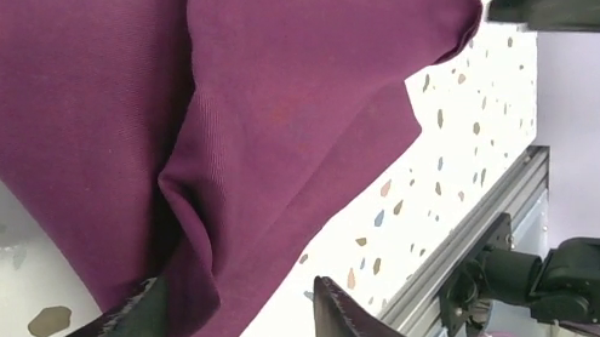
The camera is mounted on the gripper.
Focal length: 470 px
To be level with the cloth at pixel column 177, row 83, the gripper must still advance 6.4 cm.
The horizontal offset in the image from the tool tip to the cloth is 2.3 cm to the left.
